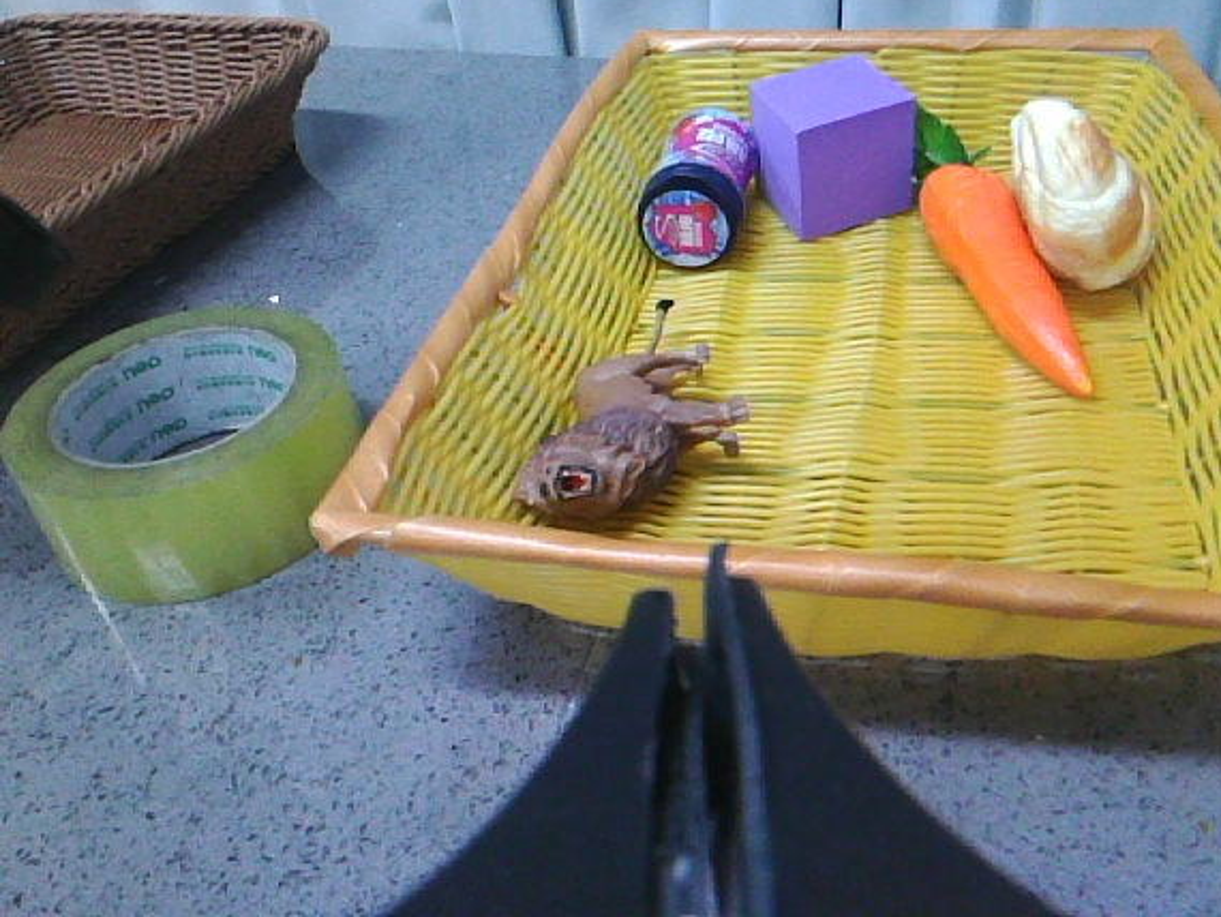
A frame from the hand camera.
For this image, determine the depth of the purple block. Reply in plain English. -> The z-distance from the camera to the purple block is 0.477 m.
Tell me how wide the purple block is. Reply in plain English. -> The width of the purple block is 0.077 m.
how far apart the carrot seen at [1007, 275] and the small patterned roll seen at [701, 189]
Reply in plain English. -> Measured in 3D, the distance from the carrot to the small patterned roll is 0.136 m.
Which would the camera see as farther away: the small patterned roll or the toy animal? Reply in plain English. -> For the small patterned roll versus the toy animal, the deeper object is the small patterned roll.
